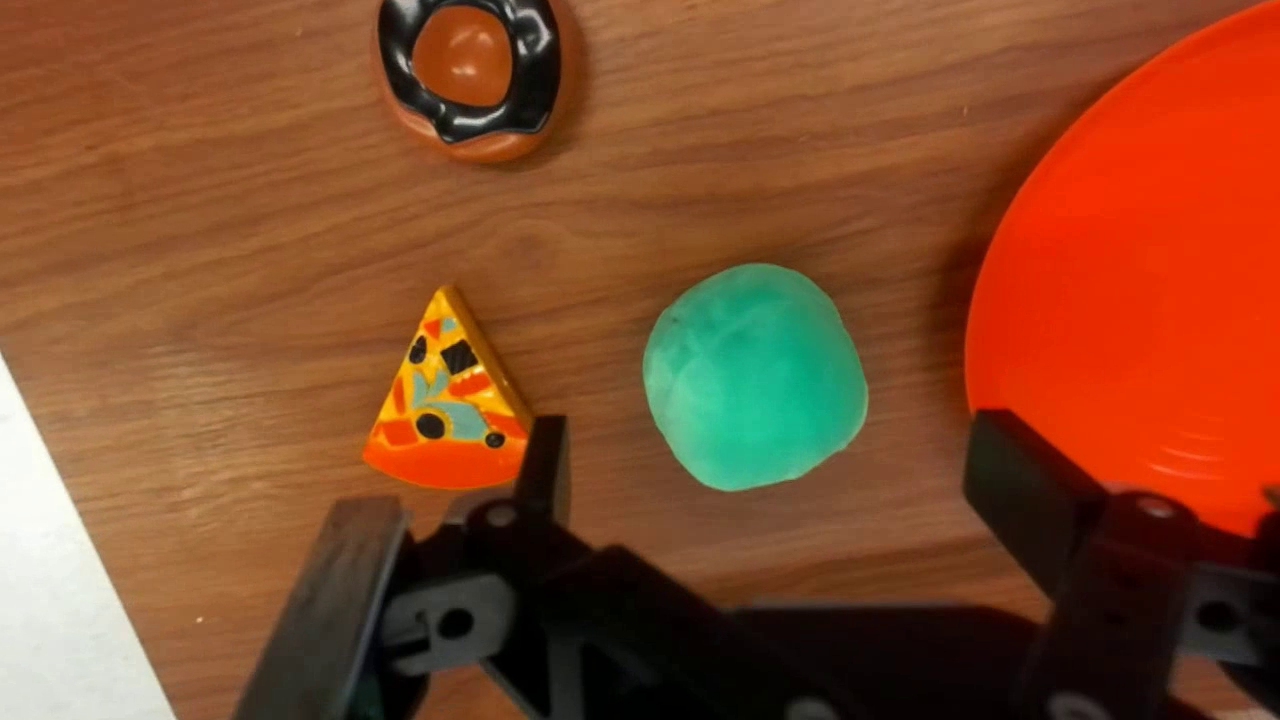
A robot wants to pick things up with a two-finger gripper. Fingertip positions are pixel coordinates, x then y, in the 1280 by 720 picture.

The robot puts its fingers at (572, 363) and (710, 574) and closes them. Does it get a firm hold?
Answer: No

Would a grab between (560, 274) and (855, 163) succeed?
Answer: No

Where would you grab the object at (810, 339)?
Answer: [[613, 387], [893, 343]]

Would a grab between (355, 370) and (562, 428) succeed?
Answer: Yes

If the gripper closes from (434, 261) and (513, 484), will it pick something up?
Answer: Yes

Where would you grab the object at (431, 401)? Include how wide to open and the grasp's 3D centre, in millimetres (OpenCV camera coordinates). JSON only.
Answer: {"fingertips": [[379, 352], [554, 442]], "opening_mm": 68, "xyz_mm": [-62, 12, 256]}

